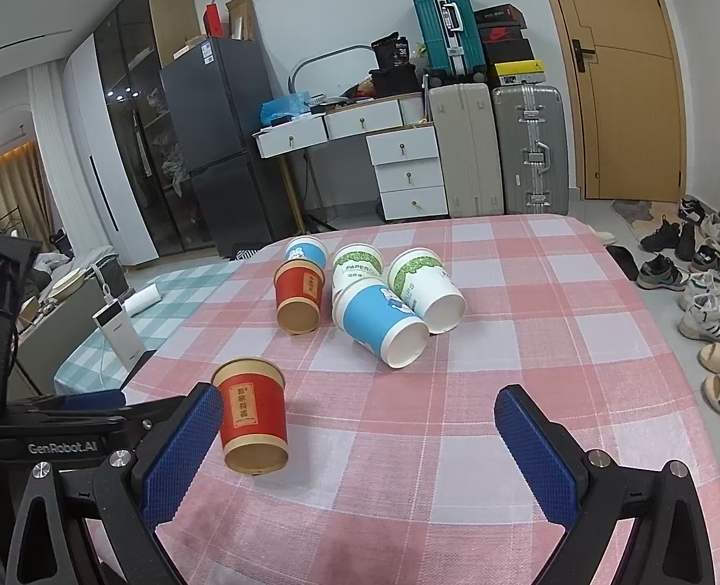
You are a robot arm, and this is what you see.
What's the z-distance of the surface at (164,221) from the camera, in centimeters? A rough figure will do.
Approximately 235cm.
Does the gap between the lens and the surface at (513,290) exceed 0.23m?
yes
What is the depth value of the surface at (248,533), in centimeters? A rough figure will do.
Roughly 20cm from the viewpoint.
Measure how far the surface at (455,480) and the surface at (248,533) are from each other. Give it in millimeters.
166mm or so.
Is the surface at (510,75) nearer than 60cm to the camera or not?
no
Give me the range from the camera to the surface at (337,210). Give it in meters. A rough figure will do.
Roughly 2.35m.
